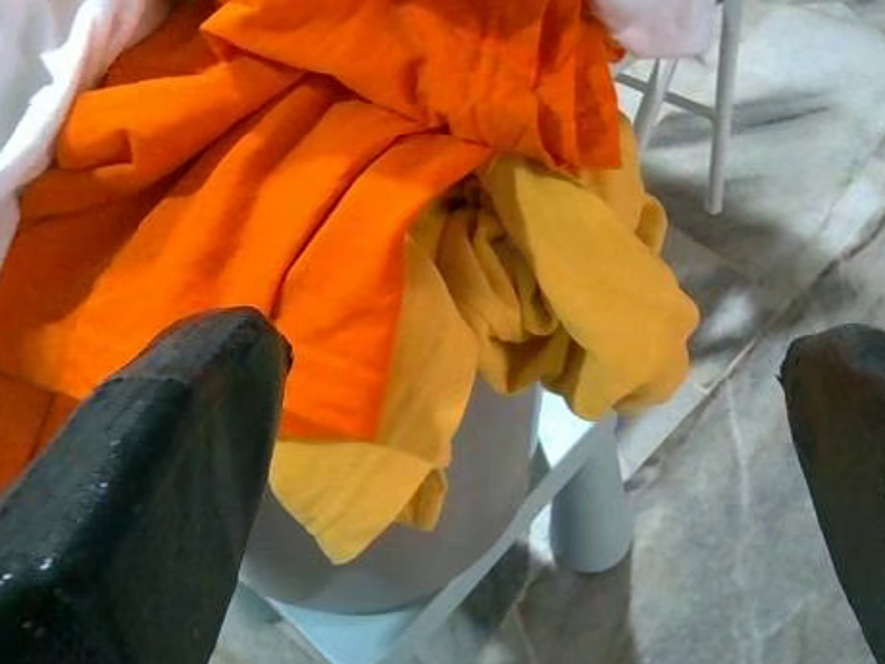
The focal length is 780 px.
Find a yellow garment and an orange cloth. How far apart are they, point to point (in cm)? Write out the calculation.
Yellow garment: at (539, 278), depth ≈ 25.8 cm
Orange cloth: at (252, 162), depth ≈ 24.6 cm
Difference in the image plane ≈ 9.8 cm
Depth difference = 25.8 - 24.6 = 1.2 cm
Straight-line distance = √(difference in the image plane² + depth difference²) = √(9.8² + 1.2²) = 9.9 cm
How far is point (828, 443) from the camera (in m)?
0.092
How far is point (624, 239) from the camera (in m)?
0.254
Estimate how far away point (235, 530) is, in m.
0.085
